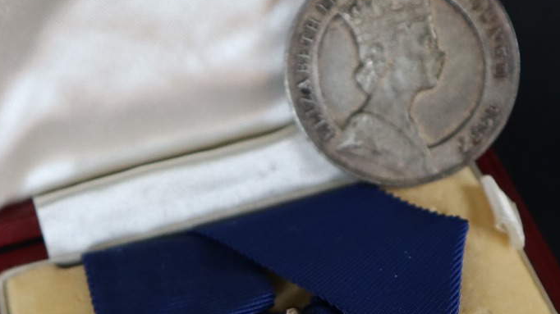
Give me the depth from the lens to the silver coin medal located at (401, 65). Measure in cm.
~27.3 centimeters

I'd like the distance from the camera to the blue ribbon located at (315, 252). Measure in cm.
~26.9 centimeters

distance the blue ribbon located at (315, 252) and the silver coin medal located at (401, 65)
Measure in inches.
~1.4 inches

